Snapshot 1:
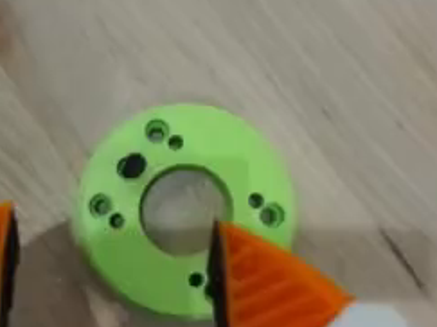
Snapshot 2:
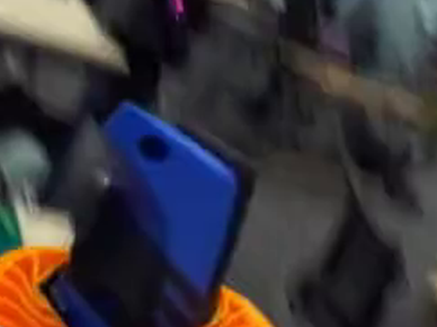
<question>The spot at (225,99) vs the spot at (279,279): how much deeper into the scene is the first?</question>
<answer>1625mm</answer>
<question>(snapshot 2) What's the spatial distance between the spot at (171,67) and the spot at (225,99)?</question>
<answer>465mm</answer>
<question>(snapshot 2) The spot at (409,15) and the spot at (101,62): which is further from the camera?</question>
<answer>The spot at (409,15)</answer>
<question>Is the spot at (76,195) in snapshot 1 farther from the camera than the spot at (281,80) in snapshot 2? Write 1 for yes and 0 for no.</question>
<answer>0</answer>
